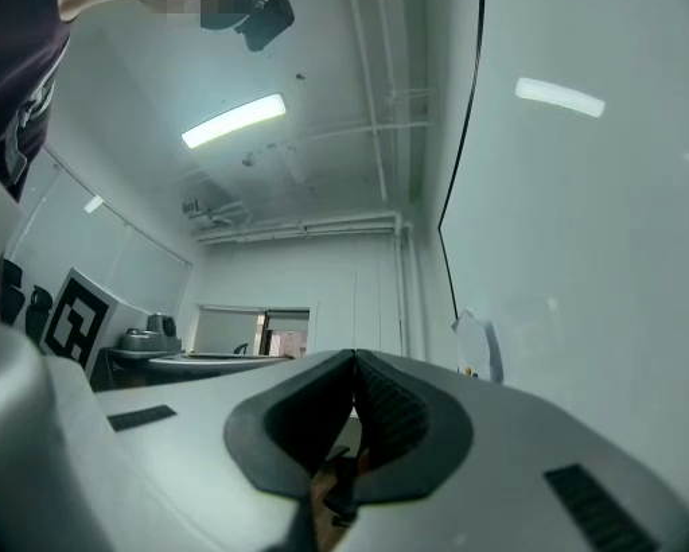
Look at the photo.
From the camera's point of view, which is nearer: the surface at [342, 104] or the surface at [447, 81]?
the surface at [447, 81]
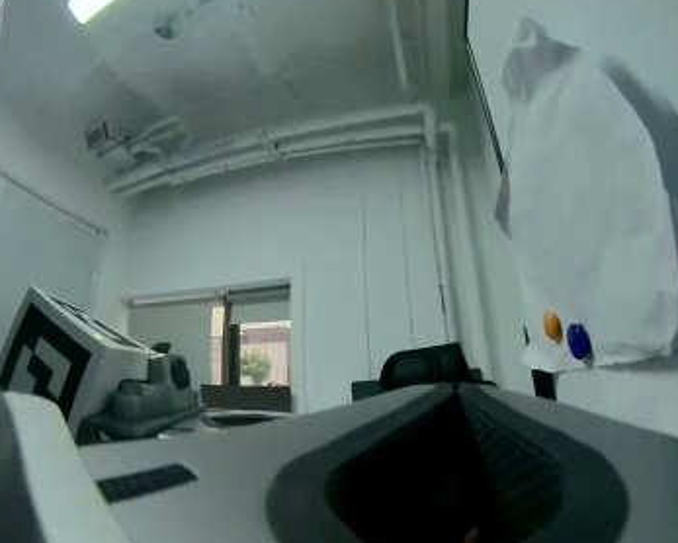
From the camera's point of view, which is nearer: the surface at [624, 73] or the surface at [278, 344]?
the surface at [624, 73]
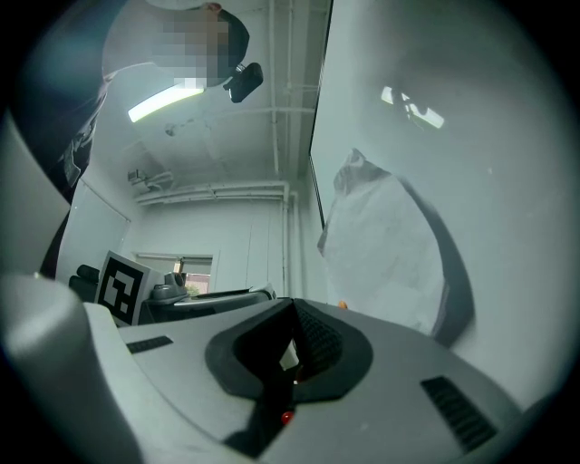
From the camera's point of view, which is nearer: the surface at [227, 157] or the surface at [385, 288]?
the surface at [385, 288]
